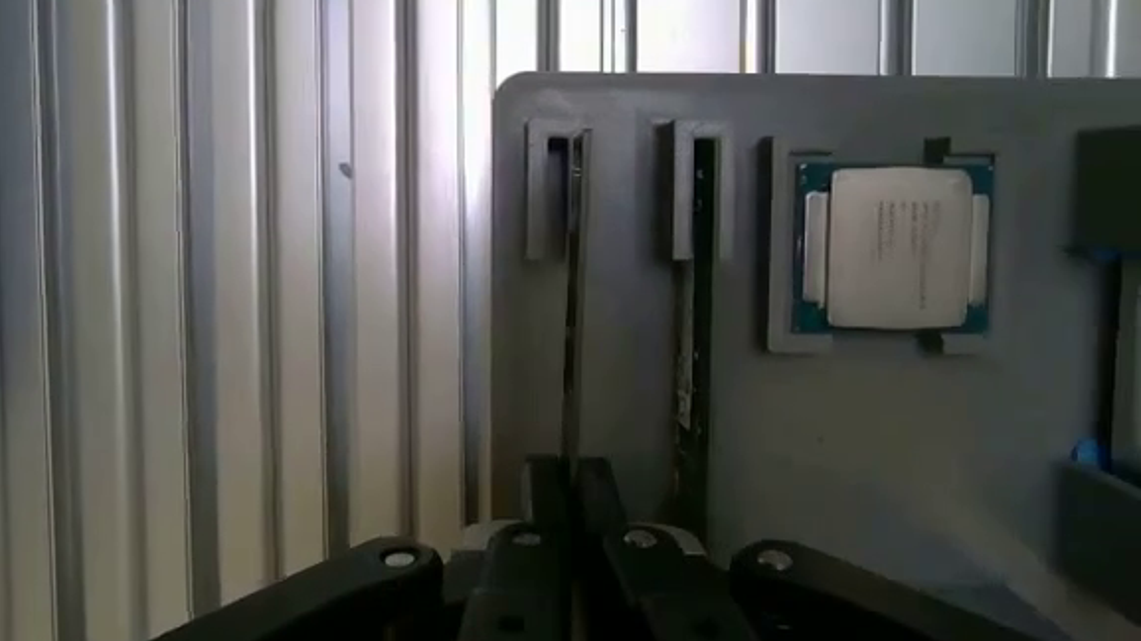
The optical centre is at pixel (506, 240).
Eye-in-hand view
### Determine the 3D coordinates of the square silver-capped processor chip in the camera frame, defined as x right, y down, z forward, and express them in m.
(0.103, -0.005, 0.203)

